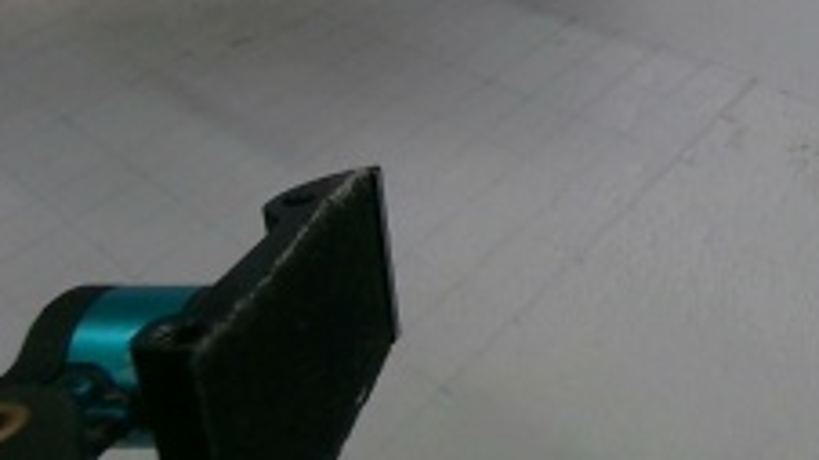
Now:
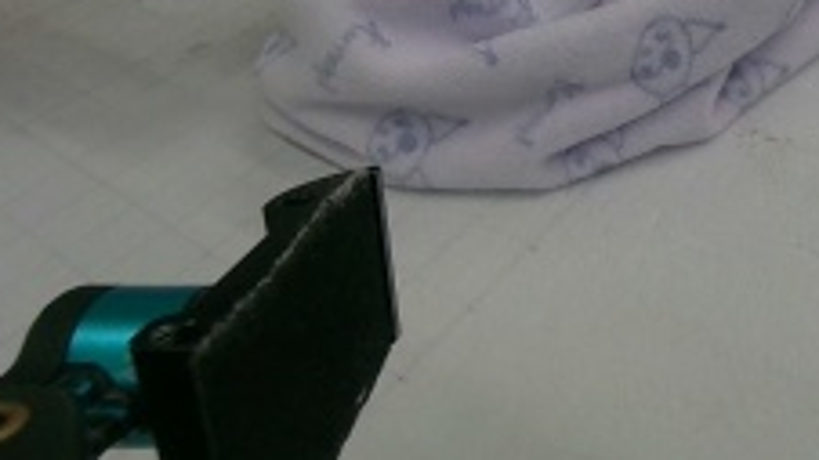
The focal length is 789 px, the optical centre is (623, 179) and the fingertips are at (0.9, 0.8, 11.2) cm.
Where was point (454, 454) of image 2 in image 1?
out of view
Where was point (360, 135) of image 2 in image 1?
[405, 137]
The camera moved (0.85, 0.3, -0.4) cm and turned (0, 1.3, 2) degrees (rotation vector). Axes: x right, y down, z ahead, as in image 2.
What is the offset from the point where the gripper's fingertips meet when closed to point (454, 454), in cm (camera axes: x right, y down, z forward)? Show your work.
Same point in image 1: out of view, so can't triangulate
Depth ≈ 16.4 cm
Right of the camera = (x − centre x) × depth ÷ focal length = (454 − 623) × 16.4 ÷ 789 = -3.5 cm
Down from the camera = (y − centre y) × depth ÷ focal length = (454 − 179) × 16.4 ÷ 789 = 5.7 cm
Offset = (right, down, depth) − fingertips = (-3.5, 5.7, 16.4) − (0.9, 0.8, 11.2) = (-4.4, 4.9, 5.2) cm
Would closing now pinch that exact spot? no
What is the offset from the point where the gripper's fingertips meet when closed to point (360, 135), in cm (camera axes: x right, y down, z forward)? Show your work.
Same point in image 1: (405, 137)
Lens distortion: small
With the camera's turn undone = (405, 137) rotated by (0, -1.3, -2) degrees = (384, 145)
Shift in x = 384 − 360 = 24 px
Pixels from centre = 384 − 623 = -239 px
Depth = (focal length × move right − pixels from centre × move ahead) ÷ shift = (789 × 0.85 − (-239) × (-0.4)) ÷ 24 = (670.65 − 95.6) ÷ 24 = 575.05 ÷ 24 = 24.0 cm
Right of the camera = (x − centre x) × depth ÷ focal length = (360 − 623) × 24.0 ÷ 789 = -8.0 cm
Down from the camera = (y − centre y) × depth ÷ focal length = (135 − 179) × 24.0 ÷ 789 = -1.3 cm
Offset = (right, down, depth) − fingertips = (-8.0, -1.3, 24.0) − (0.9, 0.8, 11.2) = (-8.9, -2.1, 12.8) cm
Would closing now pinch that exact spot? no
